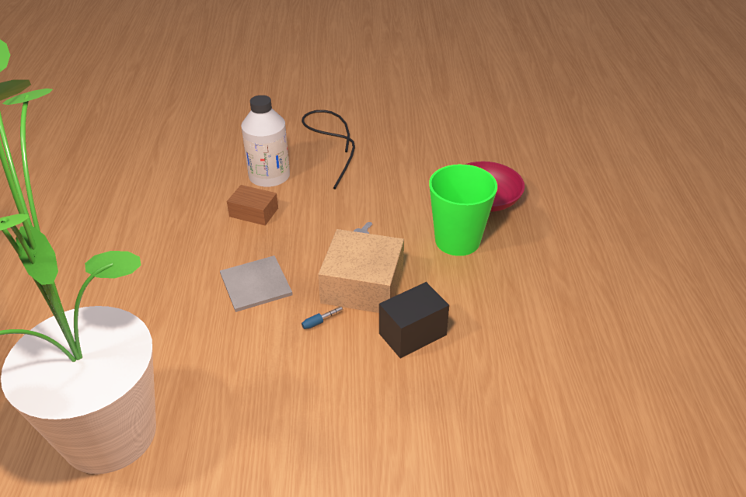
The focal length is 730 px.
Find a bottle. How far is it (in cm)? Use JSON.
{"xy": [265, 144], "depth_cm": 105.1}
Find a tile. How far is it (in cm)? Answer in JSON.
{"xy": [256, 283], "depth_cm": 93.8}
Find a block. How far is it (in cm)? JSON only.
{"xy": [413, 319], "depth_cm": 82.8}
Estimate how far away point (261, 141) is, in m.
1.05
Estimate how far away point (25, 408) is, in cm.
65.3
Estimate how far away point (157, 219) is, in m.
1.04
